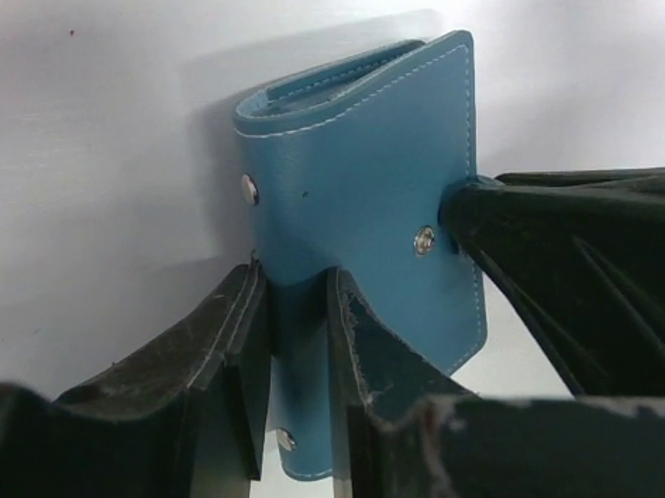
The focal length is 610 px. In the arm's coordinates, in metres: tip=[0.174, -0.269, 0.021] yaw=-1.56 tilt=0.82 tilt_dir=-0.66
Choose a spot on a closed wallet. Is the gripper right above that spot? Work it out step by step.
Closed wallet: at (367, 177)
Where the gripper would land: (270, 262)
Error right in the picture ≈ 0.013 m
Error up in the picture ≈ 0.026 m
Picture right, in the arm's axes = (cos(yaw), sin(yaw)) = (cos(-1.56), sin(-1.56)) = (0.011, -1.000)
Picture up, in the arm's axes = (-sin(yaw), cos(yaw)) = (1.000, 0.011)
Move = error right · picture right + error up · picture up = 0.013 · (0.011, -1.000) + 0.026 · (1.000, 0.011) = (0.026, -0.013) m
Target = tip + move = (0.174, -0.269) + (0.026, -0.013) = (0.200, -0.282) m
Distance to move = √(0.026² + (-0.013)²) = 0.029 m
Lined up (within 0.02 m)? 0.029 ≥ 0.02, so no
